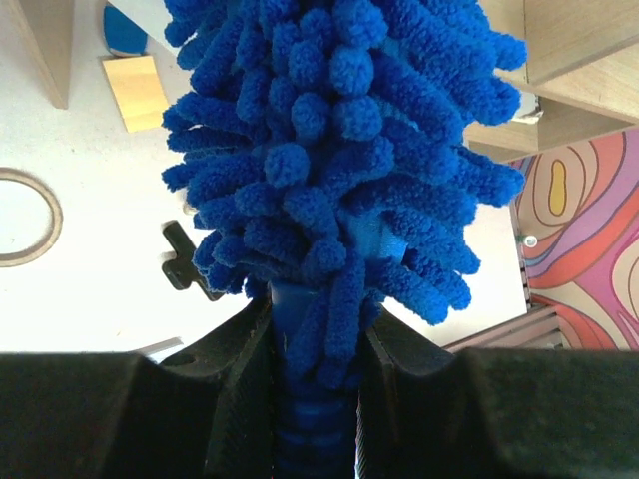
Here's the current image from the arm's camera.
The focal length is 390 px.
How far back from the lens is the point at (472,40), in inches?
The point at (472,40) is at a depth of 3.2 inches.
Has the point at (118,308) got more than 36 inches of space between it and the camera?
No
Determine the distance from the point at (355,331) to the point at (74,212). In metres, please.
As the crow flies, the point at (355,331) to the point at (74,212) is 0.407 metres.
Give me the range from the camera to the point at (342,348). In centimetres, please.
Seen from the camera, the point at (342,348) lies at a depth of 9.1 centimetres.
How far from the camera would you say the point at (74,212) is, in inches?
The distance between the lens and the point at (74,212) is 15.8 inches.
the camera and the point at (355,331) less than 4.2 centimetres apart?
No
